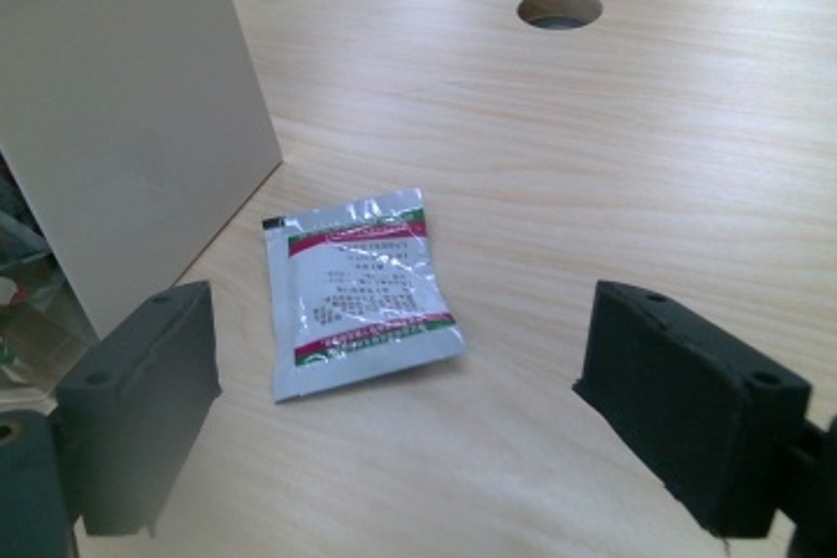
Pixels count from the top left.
### Planning a pinch grasp on the sachet near 359,289: how wide is it (centimeters)? Digits only.
6.6

